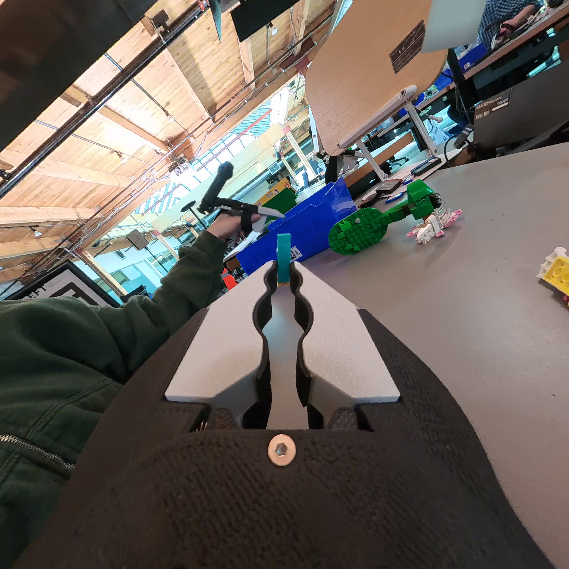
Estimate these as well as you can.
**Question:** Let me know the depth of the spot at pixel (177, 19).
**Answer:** Around 274.6cm

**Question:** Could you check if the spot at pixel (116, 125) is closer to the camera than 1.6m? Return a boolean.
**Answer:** False

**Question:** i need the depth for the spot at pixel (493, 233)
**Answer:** Around 23.4cm

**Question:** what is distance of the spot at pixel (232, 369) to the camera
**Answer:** Around 7.1cm

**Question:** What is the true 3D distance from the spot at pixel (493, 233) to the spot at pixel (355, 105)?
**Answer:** Around 51.8cm

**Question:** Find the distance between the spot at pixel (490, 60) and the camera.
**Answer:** Around 144.7cm

